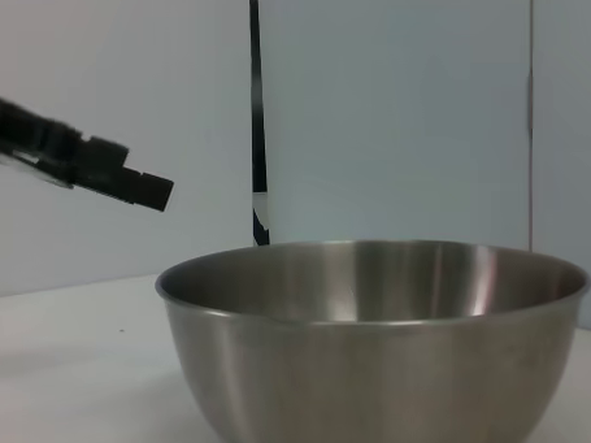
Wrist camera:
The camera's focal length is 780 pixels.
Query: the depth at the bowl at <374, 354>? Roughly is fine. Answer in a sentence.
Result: The distance between the camera and the bowl at <374, 354> comes out to 32 cm.
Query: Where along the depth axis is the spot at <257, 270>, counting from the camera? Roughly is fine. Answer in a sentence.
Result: From where the picture was taken, the spot at <257, 270> is about 50 cm away.
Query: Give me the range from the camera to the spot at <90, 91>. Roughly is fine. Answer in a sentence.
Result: The spot at <90, 91> is at a depth of 85 cm.
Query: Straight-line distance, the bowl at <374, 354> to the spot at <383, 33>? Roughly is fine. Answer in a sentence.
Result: The bowl at <374, 354> and the spot at <383, 33> sit about 52 cm from each other.
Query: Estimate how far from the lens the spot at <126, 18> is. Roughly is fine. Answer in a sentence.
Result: Along the camera's viewing axis, the spot at <126, 18> is 86 cm out.
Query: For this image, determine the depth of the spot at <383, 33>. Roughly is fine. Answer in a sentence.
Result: Looking through the camera, the spot at <383, 33> is about 78 cm away.
